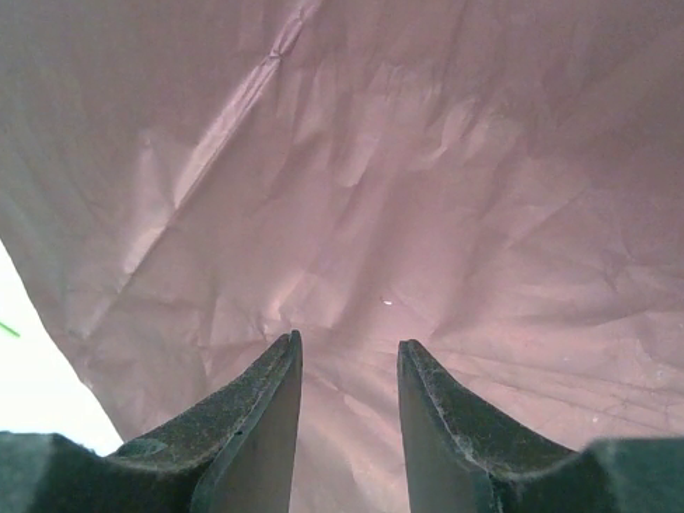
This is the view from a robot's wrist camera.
How far from the surface at [25, 414] is the surface at [84, 163]? Give it in millimetres.
Approximately 238mm.

From the camera's viewpoint, is the surface at [84, 163] closer in than the surface at [335, 132]? Write 1 for yes and 0 for no.
0

Depth of the surface at [512, 449] from the viewer? Give it in millimetres.
Approximately 73mm.

How far from the surface at [192, 212] is the surface at [67, 425]? Give it in millimetres.
Approximately 233mm.

What is the distance between the camera and the surface at [192, 212]? Give it in millimetres.
Approximately 320mm.

how far is it the surface at [104, 388] to the surface at [335, 132]
Give it in millimetres.
Approximately 264mm.

